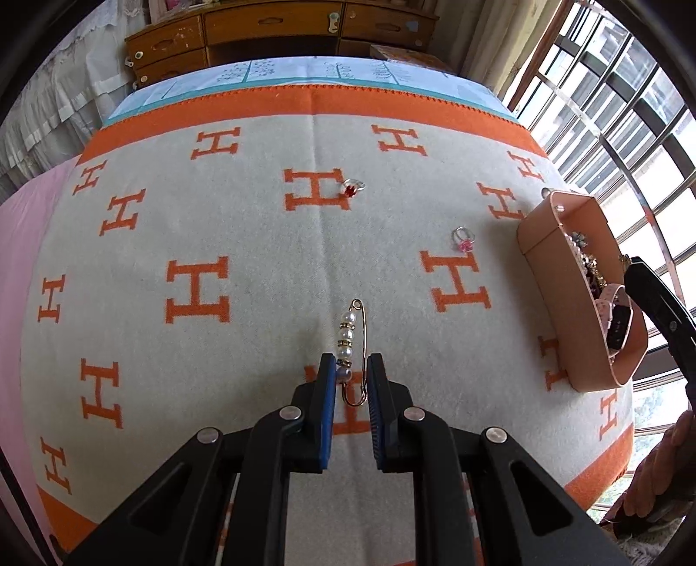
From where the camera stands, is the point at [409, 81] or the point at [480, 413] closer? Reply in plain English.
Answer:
The nearer one is the point at [480, 413].
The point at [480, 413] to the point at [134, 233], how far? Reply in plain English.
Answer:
About 28.1 cm, straight-line.
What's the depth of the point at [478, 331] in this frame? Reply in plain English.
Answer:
Maybe 16.3 cm.
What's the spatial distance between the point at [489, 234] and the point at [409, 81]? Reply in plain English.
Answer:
27.7 cm
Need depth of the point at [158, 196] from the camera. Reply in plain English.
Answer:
Maybe 17.1 cm.
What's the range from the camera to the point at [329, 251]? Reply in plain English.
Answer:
Depth: 16.9 cm.
